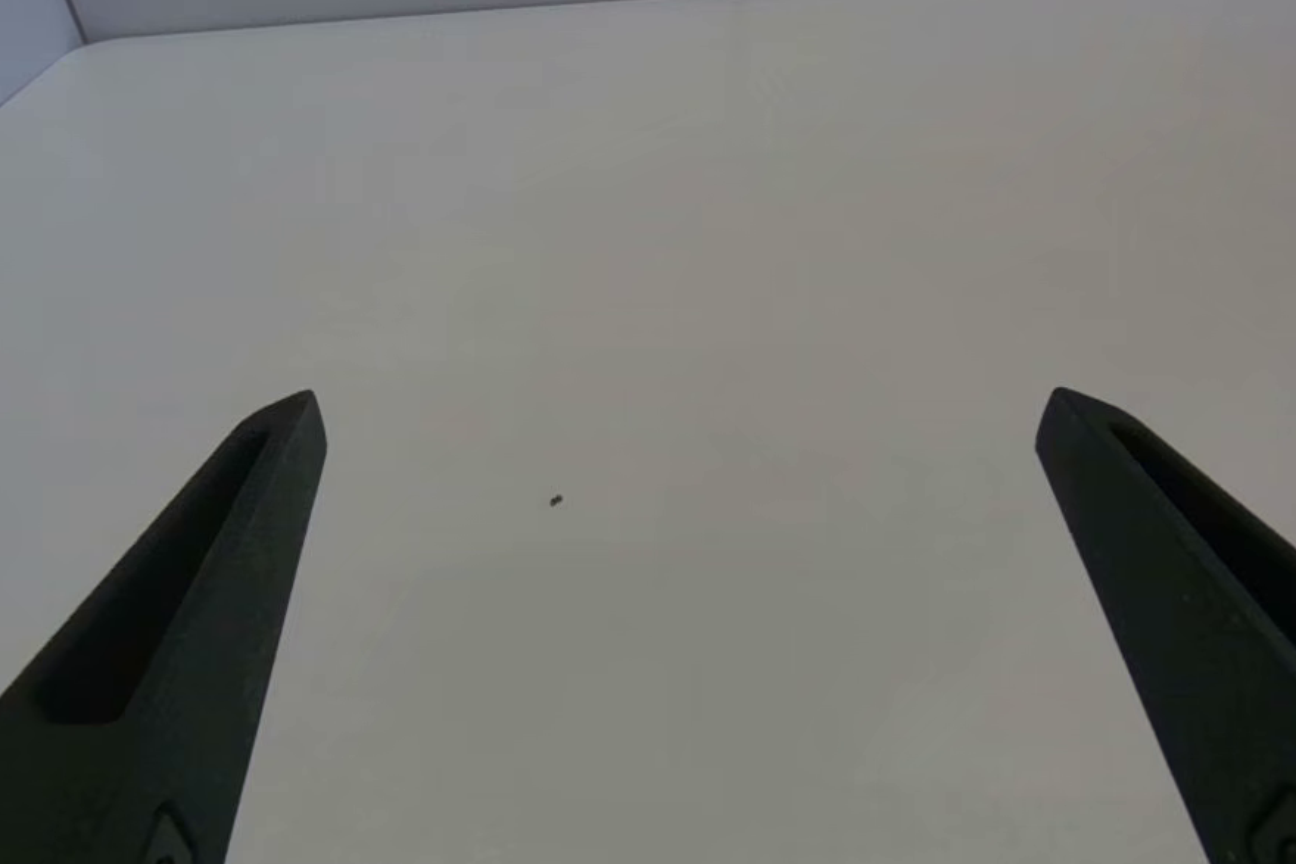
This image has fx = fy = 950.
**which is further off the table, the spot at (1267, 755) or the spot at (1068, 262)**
It's the spot at (1267, 755).

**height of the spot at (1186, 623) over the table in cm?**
It's 10.4 centimeters up.

